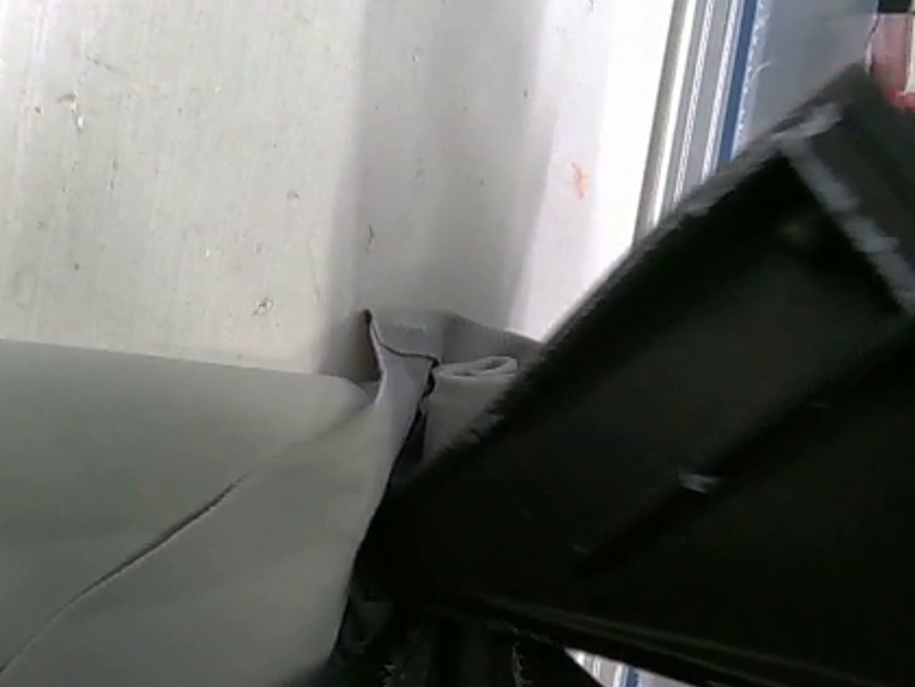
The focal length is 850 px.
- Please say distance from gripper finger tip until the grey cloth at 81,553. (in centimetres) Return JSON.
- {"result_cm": 7.6}
